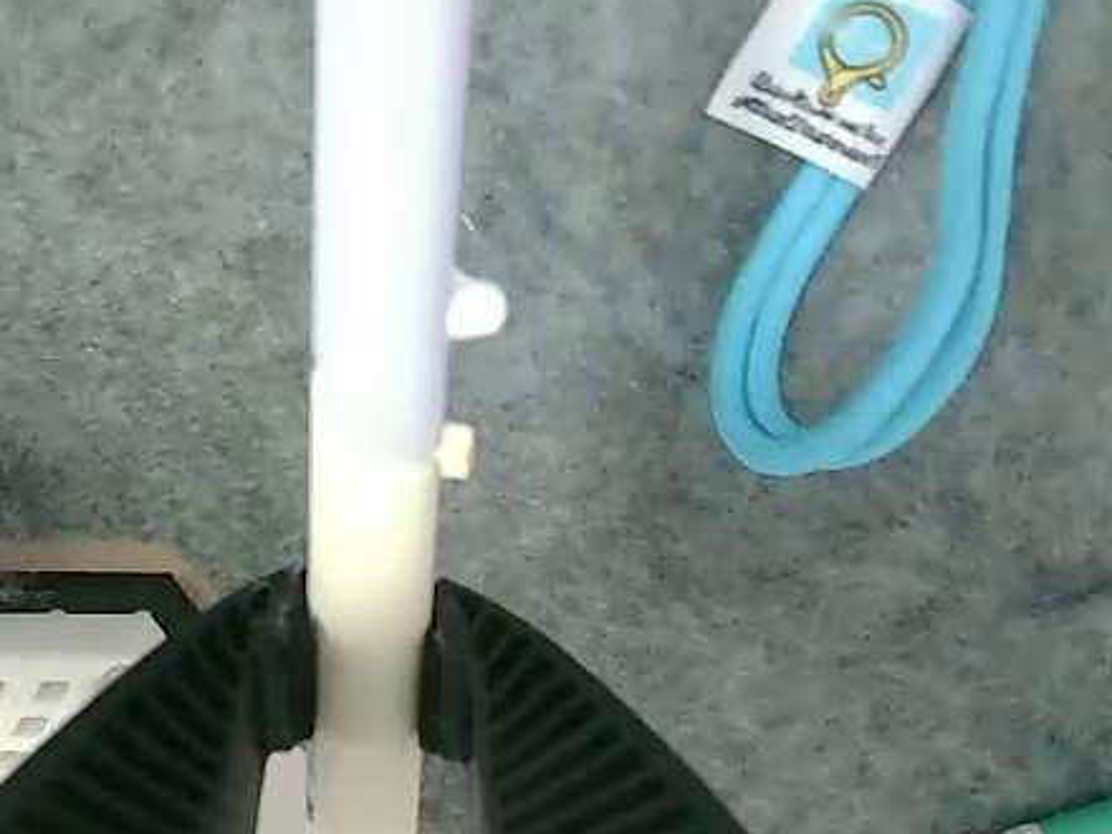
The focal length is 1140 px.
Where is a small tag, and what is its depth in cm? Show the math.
Location: (837, 66)
Endpoints: (758, 21), (921, 103)
Span in the image = sqrt((921 - 758)**2 + (103 - 21)**2) = 182 px
Physical span ~ 2.9 cm
Distance from the camera = focal length * physical span / span in the image = 1140 * 2.9 / 182 = 18.2 cm
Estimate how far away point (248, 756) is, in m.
0.11
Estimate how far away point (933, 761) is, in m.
0.23
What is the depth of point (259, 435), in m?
0.20
